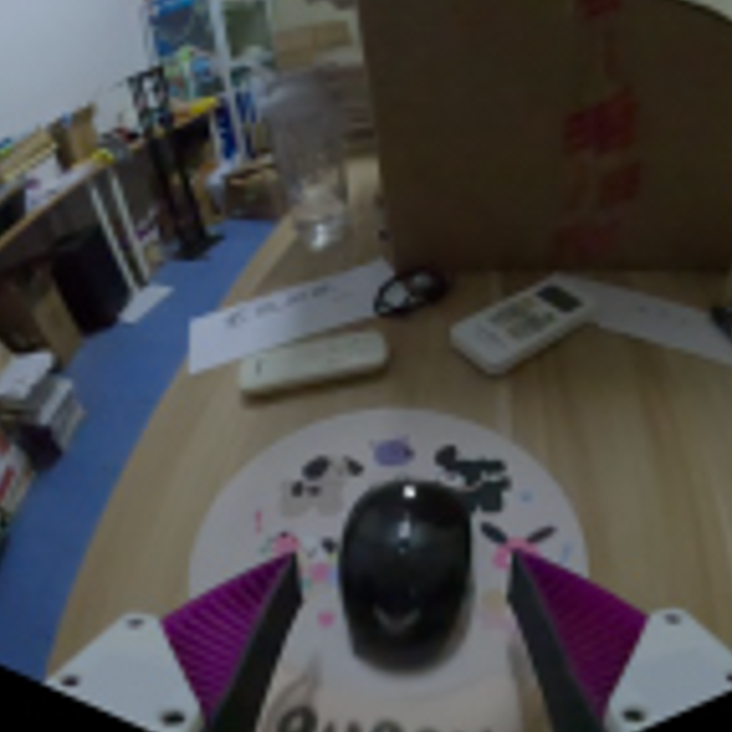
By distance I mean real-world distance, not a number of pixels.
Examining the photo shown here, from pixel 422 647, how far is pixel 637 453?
0.19 metres

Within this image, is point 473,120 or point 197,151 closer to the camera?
point 473,120

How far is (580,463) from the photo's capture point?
10.31 inches

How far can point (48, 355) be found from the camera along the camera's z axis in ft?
4.36

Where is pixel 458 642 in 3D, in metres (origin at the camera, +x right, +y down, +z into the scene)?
(0.044, 0.138, 0.190)

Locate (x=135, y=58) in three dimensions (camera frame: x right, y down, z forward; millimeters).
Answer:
(-1689, -2214, 2269)

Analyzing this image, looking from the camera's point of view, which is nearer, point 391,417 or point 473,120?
point 391,417

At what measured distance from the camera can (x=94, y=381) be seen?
1658mm

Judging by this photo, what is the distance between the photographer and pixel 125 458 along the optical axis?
1316mm

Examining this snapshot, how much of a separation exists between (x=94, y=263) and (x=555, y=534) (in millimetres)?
2212

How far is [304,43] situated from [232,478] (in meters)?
3.37

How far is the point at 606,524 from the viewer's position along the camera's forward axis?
0.23 metres

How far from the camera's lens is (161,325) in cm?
188.0

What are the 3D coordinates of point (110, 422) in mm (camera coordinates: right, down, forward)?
(-949, 194, 1450)

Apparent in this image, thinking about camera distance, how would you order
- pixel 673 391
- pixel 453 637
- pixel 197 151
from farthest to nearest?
pixel 197 151
pixel 673 391
pixel 453 637

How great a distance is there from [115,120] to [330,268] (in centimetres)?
281.1

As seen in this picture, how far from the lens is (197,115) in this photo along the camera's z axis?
2.45m

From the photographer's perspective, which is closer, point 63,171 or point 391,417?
point 391,417

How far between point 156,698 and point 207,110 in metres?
3.21

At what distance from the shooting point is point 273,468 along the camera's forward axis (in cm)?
29.5

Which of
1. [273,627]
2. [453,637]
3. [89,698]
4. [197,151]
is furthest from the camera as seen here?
[197,151]

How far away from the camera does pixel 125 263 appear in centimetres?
204.5

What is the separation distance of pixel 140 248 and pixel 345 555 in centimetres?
247.9
